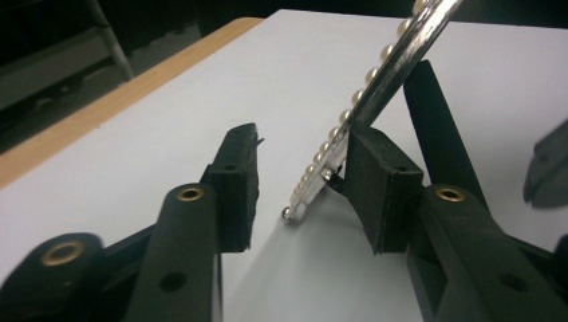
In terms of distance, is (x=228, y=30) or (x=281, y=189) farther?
(x=228, y=30)

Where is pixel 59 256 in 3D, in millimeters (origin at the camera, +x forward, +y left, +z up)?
(59, 46, -20)

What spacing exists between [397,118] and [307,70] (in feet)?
0.481

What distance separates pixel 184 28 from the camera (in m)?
2.129

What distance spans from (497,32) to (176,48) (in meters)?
2.006

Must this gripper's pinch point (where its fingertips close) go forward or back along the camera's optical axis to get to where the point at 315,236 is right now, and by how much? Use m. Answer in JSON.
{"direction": "forward", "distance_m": 0.092}

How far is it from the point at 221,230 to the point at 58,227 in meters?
0.210

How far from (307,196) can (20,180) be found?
273 mm

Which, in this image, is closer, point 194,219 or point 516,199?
point 194,219

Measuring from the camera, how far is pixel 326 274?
0.587 ft

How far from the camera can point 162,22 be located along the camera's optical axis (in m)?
1.955

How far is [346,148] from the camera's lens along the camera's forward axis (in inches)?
4.99

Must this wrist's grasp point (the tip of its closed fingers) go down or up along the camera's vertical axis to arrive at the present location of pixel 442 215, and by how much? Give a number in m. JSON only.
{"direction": "down", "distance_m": 0.017}

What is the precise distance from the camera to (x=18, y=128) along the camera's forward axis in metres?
1.463

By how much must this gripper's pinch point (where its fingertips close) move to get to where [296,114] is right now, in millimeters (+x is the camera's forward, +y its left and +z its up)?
(199, -8, 44)

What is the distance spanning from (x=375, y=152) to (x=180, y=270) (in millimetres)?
63

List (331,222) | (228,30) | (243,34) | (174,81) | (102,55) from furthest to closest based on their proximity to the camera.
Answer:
1. (102,55)
2. (228,30)
3. (243,34)
4. (174,81)
5. (331,222)

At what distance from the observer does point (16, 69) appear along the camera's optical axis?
1.322m

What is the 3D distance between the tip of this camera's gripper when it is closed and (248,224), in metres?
0.034

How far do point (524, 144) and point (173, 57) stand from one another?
49.9cm

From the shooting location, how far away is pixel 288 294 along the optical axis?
0.173 metres

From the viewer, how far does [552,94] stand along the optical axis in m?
0.296

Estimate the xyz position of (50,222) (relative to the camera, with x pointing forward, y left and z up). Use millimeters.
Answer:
(226, 184, -48)

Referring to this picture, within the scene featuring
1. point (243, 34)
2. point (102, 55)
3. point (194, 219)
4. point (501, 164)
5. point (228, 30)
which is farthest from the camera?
point (102, 55)

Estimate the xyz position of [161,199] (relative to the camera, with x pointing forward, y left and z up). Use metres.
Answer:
(0.234, 0.099, -0.031)

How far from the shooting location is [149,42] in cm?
189.6

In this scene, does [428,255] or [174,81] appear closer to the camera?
[428,255]
